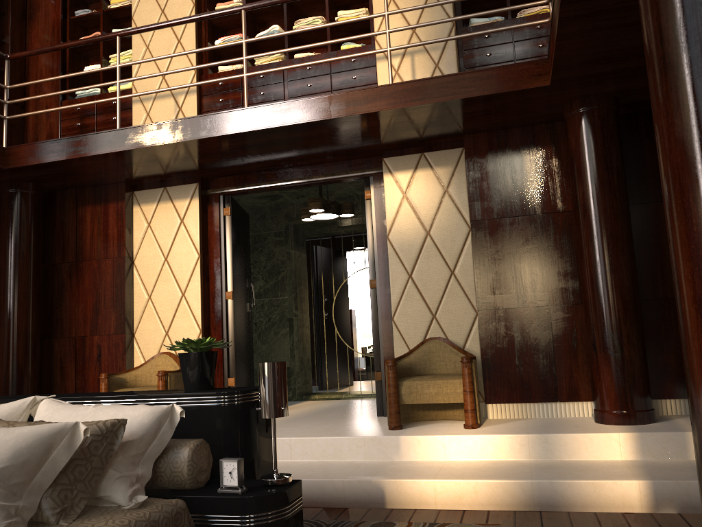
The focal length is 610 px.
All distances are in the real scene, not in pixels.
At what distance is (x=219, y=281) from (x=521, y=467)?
108 inches

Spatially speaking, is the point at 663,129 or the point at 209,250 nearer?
the point at 663,129

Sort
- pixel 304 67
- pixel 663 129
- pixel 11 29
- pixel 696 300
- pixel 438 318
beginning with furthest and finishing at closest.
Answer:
pixel 11 29 → pixel 304 67 → pixel 438 318 → pixel 663 129 → pixel 696 300

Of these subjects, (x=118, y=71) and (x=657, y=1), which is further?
(x=118, y=71)

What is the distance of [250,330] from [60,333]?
1.54 metres

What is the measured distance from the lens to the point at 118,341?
4.75 metres

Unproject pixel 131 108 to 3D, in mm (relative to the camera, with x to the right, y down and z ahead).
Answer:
(-1864, -1318, 5158)

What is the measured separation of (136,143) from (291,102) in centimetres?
114

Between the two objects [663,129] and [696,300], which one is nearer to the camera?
[696,300]

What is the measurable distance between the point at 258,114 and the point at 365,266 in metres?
2.75

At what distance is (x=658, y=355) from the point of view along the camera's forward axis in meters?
3.74

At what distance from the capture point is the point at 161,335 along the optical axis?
4.76 meters

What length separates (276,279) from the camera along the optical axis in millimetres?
6279

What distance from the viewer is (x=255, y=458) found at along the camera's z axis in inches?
86.4

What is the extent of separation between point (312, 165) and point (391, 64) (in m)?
1.20

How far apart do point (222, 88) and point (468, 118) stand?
2133 mm

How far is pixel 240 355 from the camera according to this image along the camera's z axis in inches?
195

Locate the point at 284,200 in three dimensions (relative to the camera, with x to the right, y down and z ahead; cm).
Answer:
(-68, -64, 621)

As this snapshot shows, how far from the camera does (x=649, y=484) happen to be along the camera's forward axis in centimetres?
269

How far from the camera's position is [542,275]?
3.97 meters

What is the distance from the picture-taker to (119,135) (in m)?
4.19

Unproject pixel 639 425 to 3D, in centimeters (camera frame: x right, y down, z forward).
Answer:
(160, 90, 338)

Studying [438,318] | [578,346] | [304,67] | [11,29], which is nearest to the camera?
[578,346]
